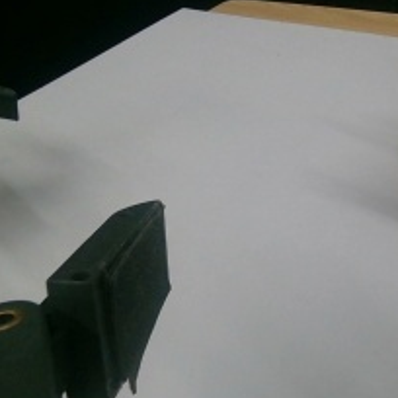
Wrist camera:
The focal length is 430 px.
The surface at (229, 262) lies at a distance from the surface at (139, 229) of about 188 millimetres.
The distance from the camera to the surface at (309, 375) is 200 millimetres.
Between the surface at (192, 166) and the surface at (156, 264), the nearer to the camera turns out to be the surface at (156, 264).
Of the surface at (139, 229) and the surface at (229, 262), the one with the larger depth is the surface at (229, 262).
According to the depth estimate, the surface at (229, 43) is 524 millimetres from the camera.
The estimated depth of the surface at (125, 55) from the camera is 585 millimetres.
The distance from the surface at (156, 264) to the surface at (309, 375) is 142 millimetres.
